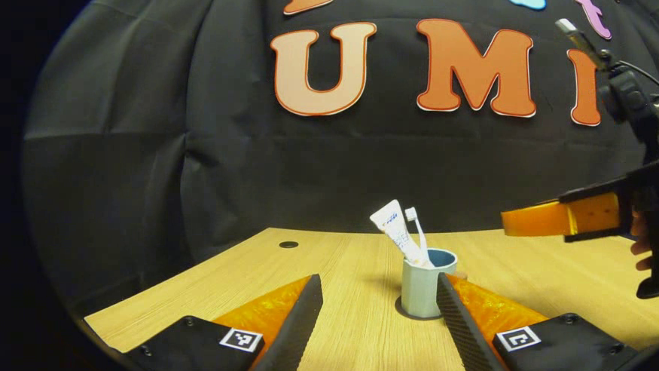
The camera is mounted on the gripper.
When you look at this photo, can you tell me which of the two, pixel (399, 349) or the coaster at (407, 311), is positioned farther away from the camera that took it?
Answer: The coaster at (407, 311).
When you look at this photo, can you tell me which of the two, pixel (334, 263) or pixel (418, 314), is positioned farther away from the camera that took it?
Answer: Pixel (334, 263).
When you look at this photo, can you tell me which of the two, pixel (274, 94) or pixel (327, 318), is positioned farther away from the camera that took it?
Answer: Pixel (274, 94).
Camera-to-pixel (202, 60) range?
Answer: 597 mm.
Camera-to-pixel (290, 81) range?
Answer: 652 mm.
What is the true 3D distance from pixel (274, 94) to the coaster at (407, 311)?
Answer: 715 mm.
